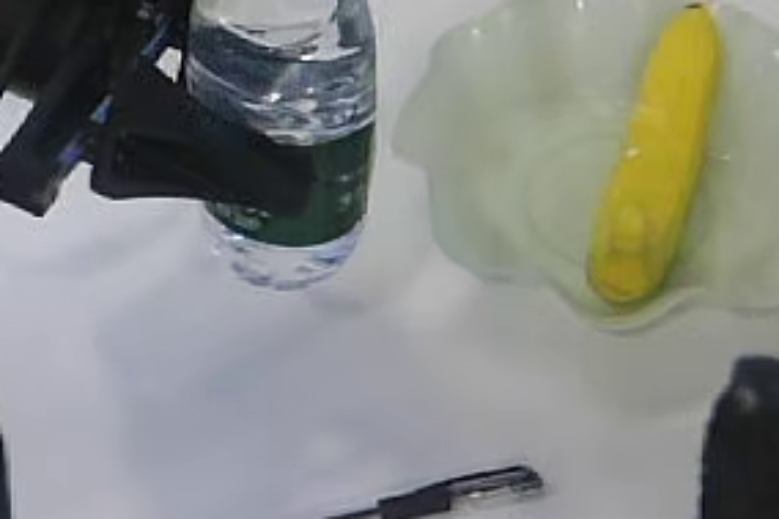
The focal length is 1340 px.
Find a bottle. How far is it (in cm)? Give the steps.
Location: (283, 48)
Opposite edges: (187, 56), (374, 56)
Apparent size = 374 − 187 = 187 px
Real size ≈ 6.7 cm
Depth = focal length × real size ÷ apparent size = 1340 × 6.7 ÷ 187 = 48.0 cm
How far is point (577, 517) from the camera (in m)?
0.560
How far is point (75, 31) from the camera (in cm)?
47.5
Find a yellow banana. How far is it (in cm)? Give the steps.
Location: (648, 196)
Opposite edges: (625, 144), (701, 169)
Apparent size = √((701 − 625)² + (169 − 144)²) = 80 px
Real size ≈ 3.8 cm
Depth = focal length × real size ÷ apparent size = 1340 × 3.8 ÷ 80 = 63.6 cm
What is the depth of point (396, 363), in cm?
62.2
